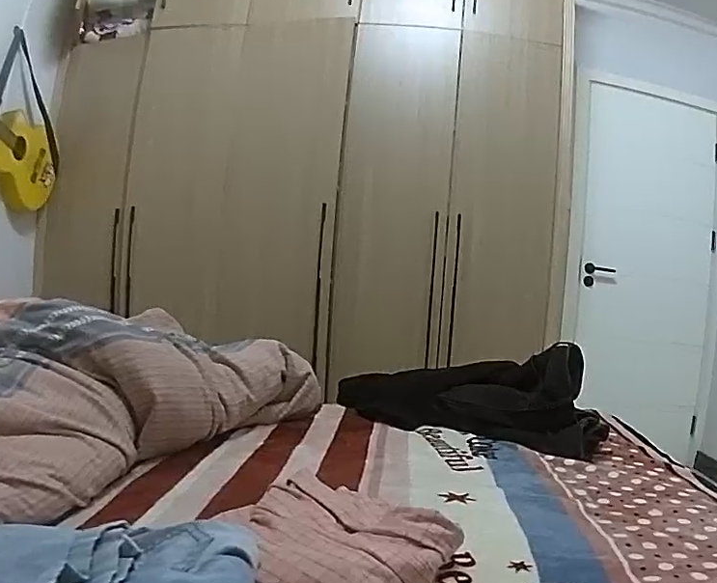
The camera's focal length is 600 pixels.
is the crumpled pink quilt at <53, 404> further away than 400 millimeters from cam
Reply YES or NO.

YES

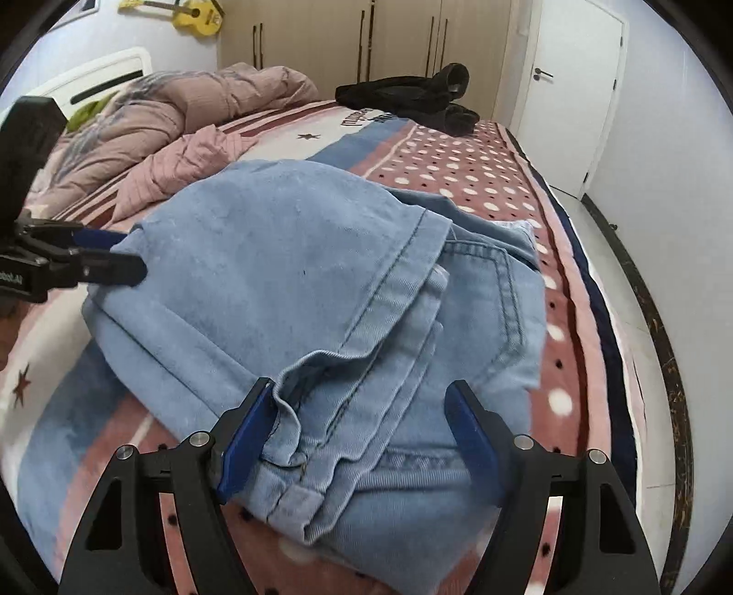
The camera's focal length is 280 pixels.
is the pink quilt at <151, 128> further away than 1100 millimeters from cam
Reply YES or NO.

NO

